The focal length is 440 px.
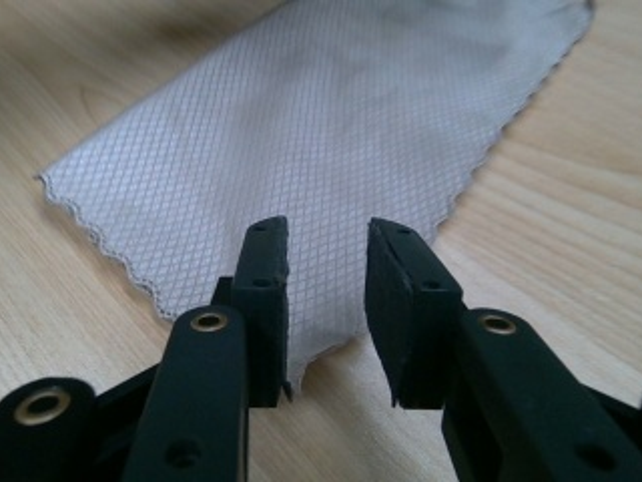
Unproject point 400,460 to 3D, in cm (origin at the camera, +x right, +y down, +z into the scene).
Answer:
(2.0, 5.6, 11.3)

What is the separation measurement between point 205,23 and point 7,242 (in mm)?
144

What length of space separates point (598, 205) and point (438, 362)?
0.12 metres

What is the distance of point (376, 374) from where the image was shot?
125mm

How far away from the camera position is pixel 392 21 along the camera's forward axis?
0.22 metres

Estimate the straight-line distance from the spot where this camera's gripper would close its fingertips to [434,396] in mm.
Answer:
45

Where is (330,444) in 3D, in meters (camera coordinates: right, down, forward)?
(0.002, 0.053, 0.114)

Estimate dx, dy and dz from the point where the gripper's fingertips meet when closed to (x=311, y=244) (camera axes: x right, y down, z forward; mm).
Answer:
(-4, -5, 31)

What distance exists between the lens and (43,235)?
146mm

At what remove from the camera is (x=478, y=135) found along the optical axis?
179 millimetres

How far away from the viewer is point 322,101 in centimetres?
18.9

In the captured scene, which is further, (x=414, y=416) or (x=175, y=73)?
(x=175, y=73)

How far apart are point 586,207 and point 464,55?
0.308ft

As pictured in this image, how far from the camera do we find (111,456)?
0.194ft

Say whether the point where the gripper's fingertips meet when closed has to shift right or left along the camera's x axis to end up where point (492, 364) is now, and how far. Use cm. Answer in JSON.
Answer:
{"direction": "right", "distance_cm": 2.2}

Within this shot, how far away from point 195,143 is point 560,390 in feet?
0.47

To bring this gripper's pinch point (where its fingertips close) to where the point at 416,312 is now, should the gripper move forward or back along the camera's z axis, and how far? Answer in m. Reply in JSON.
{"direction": "back", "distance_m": 0.039}

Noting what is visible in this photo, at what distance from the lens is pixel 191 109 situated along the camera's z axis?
0.17 m

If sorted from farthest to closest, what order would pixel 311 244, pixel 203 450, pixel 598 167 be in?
pixel 598 167 > pixel 311 244 > pixel 203 450

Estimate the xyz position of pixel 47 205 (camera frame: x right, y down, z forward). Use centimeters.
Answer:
(-10.0, -1.3, 15.2)

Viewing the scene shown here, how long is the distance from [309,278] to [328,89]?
0.10 m

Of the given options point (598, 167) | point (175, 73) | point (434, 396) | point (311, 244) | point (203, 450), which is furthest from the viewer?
point (175, 73)

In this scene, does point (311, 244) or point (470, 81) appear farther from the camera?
point (470, 81)

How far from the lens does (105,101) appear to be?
184 mm

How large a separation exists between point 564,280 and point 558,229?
20mm

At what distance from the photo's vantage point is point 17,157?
0.17 meters

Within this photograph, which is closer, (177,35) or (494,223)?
(494,223)
